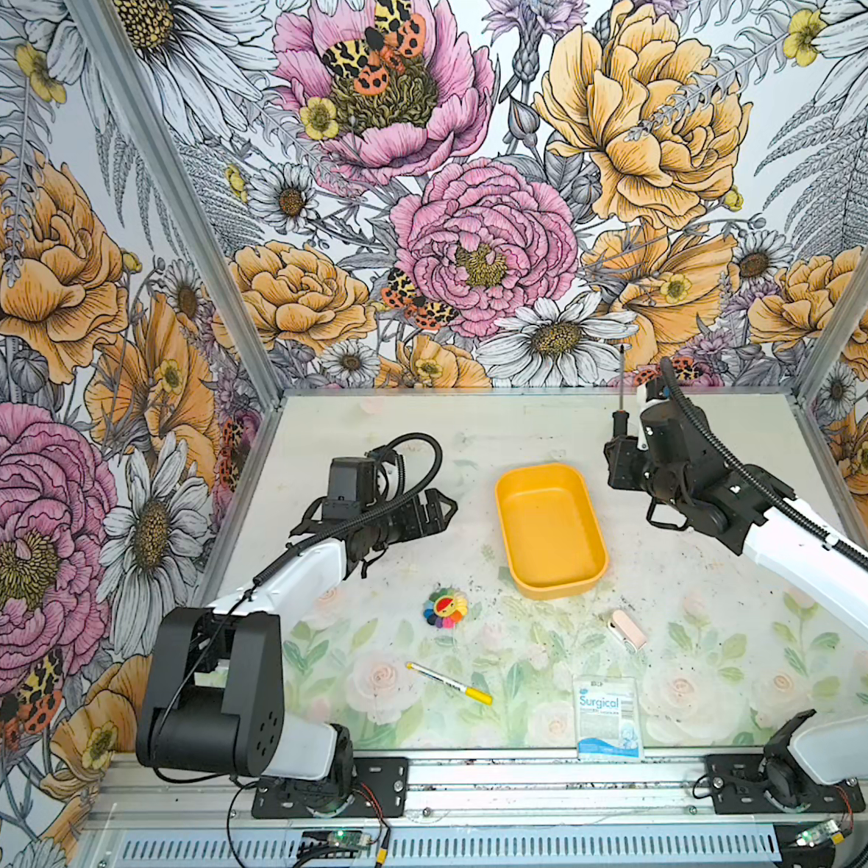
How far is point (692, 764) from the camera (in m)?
0.794
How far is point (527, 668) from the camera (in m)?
0.862
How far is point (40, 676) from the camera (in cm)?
66.3
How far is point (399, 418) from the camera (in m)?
1.217
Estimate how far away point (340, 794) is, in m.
0.680
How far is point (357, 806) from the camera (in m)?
0.734
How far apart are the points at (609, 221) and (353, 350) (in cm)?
59.1
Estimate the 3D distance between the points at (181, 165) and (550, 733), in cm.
104.4
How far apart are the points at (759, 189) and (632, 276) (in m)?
0.249
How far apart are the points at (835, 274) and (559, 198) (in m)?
0.551
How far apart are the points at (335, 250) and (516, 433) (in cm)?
48.8
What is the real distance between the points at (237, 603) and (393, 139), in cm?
72.9
